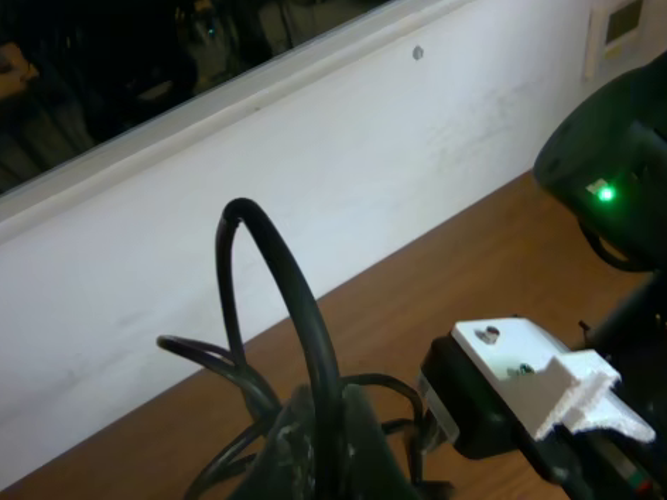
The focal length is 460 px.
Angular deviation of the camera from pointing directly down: 47 degrees
